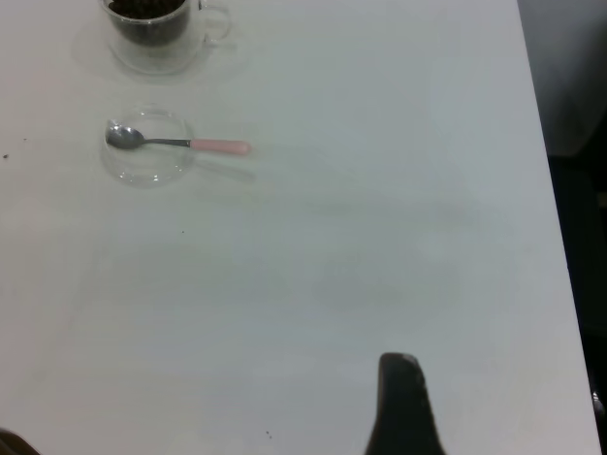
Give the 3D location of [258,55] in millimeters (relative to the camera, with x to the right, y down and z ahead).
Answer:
(-48, -182, 628)

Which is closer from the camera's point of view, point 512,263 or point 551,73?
point 512,263

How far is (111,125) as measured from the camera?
0.567 meters

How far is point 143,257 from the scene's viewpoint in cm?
50.7

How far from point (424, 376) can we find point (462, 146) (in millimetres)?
237

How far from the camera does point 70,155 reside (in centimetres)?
55.4

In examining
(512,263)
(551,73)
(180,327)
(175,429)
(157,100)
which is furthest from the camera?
(551,73)

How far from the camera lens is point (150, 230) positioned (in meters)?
0.520

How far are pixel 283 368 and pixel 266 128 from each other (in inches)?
9.45

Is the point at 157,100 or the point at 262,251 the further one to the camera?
the point at 157,100

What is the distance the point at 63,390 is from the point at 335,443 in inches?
8.26

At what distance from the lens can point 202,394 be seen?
1.486 feet

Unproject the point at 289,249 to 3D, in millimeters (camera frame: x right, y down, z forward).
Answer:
(-12, 20, 518)

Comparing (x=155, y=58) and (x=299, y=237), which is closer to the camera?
(x=299, y=237)

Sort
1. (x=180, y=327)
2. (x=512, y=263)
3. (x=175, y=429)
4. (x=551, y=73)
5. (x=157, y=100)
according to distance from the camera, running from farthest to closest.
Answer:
(x=551, y=73) > (x=157, y=100) > (x=512, y=263) > (x=180, y=327) > (x=175, y=429)

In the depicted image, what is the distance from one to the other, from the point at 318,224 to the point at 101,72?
0.915 feet

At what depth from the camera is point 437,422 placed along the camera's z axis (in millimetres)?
453

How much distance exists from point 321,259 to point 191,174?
0.486 ft

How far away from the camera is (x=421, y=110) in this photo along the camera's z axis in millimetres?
603

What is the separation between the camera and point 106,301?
1.594ft

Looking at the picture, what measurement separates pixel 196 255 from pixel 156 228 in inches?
1.78

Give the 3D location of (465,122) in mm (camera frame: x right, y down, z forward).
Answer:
(163, -105, 597)

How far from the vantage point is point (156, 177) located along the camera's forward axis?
1.795 ft
